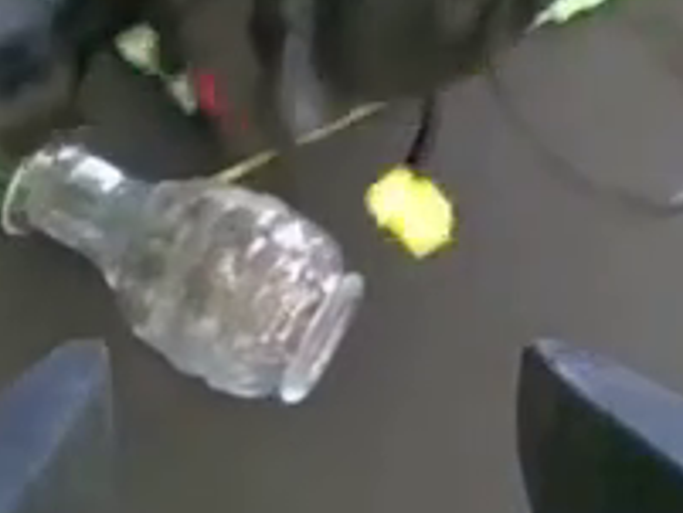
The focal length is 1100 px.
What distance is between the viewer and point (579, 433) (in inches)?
3.73

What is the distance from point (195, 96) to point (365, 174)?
0.081 m

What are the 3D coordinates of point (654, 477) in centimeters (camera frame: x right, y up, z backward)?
(2.2, -1.6, -8.3)

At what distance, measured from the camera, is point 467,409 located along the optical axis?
0.462 meters

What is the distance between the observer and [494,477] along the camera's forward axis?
456 mm

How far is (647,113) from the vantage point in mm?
513

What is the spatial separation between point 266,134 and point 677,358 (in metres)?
0.230

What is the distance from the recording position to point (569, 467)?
0.097m

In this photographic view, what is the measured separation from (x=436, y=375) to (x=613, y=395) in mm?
372

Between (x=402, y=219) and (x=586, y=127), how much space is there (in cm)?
9.9

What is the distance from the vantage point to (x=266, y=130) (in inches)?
13.46

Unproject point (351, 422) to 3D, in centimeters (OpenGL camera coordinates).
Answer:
(0.3, -6.7, -45.3)

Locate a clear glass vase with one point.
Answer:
(185, 276)

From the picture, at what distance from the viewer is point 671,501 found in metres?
0.081

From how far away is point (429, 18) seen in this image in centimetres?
25.7
